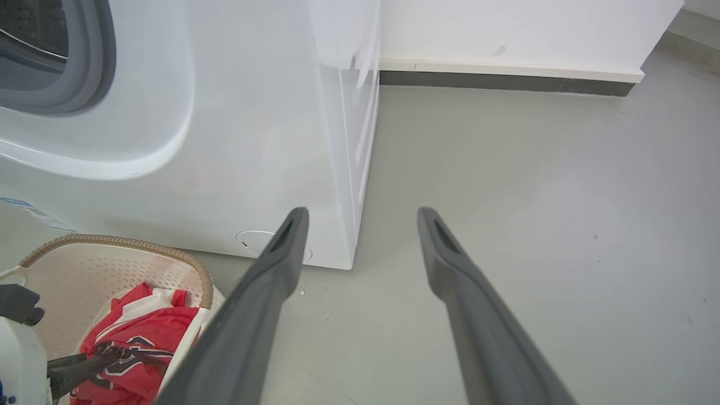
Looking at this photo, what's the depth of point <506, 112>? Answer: approximately 70.9 centimetres
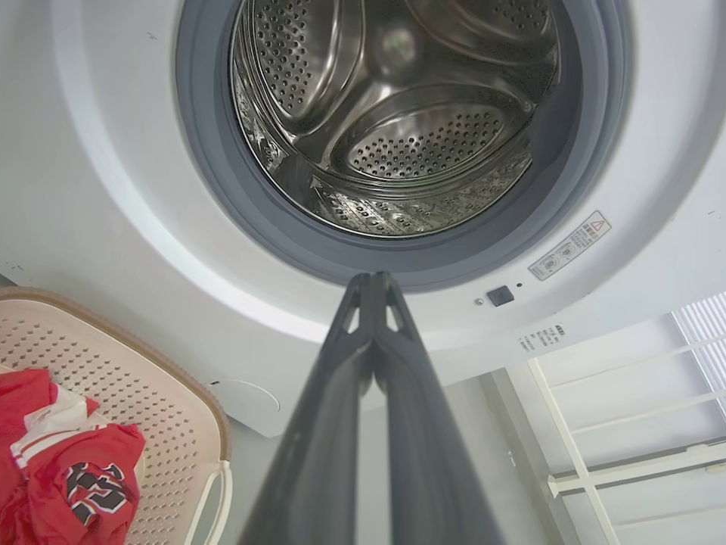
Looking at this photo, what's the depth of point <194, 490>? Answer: approximately 42.2 centimetres
